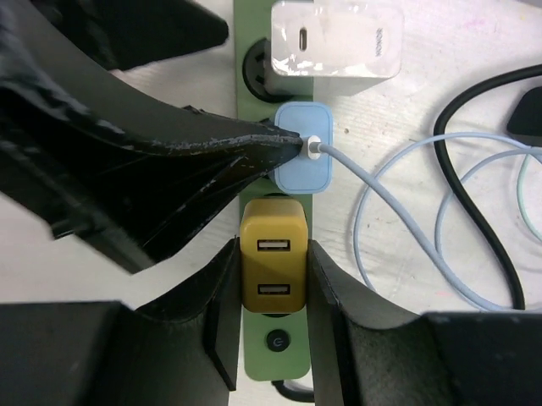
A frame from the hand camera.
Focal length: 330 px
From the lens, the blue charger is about 15.7 centimetres away.
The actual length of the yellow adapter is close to 4.7 centimetres.
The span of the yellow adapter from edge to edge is 2.4 centimetres.
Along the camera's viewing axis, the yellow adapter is 12.3 centimetres out.
